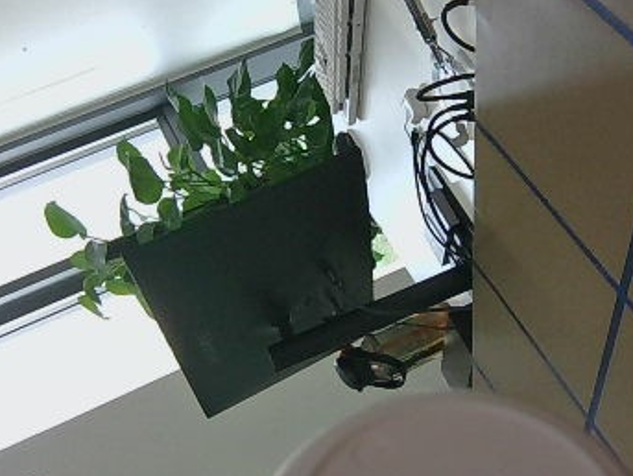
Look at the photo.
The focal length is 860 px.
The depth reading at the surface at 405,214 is 1526 mm.
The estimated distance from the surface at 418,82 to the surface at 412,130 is 110 mm.
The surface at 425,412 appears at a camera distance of 135 mm.
